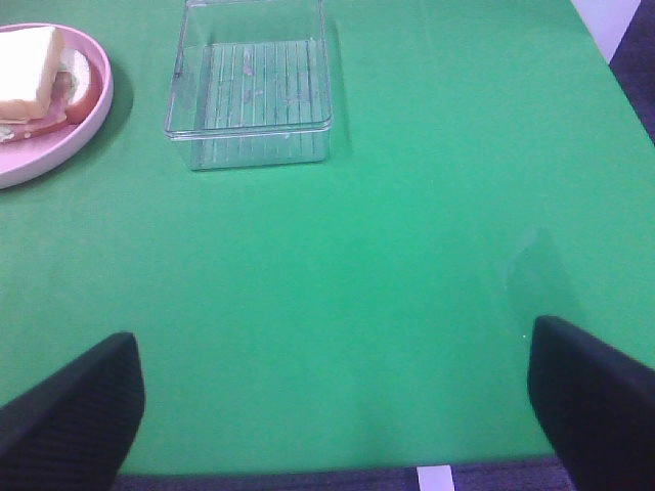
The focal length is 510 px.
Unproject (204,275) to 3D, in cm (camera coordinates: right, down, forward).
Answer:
(-9.1, 3.5, 37.7)

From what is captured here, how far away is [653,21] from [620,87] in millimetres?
1580

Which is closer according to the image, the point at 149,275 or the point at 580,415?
the point at 580,415

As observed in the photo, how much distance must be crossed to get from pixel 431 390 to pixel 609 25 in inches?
17.94

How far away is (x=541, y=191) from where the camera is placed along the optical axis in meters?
0.416

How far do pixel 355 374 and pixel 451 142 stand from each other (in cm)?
22.4

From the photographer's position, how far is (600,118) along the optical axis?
0.461 metres

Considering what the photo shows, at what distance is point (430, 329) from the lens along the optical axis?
0.351 metres

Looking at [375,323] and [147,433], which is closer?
[147,433]

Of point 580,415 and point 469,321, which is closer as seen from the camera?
point 580,415

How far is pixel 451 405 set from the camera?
1.060 ft

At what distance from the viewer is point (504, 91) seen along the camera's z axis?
48.3cm

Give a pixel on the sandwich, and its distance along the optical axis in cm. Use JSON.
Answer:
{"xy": [31, 77], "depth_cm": 45.5}

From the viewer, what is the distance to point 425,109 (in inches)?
18.53

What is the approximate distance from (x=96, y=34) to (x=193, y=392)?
0.401m

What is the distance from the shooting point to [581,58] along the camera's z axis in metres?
0.506

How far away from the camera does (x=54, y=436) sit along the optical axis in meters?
0.085

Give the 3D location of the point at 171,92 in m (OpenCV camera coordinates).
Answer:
(-0.129, -0.111, 0.424)
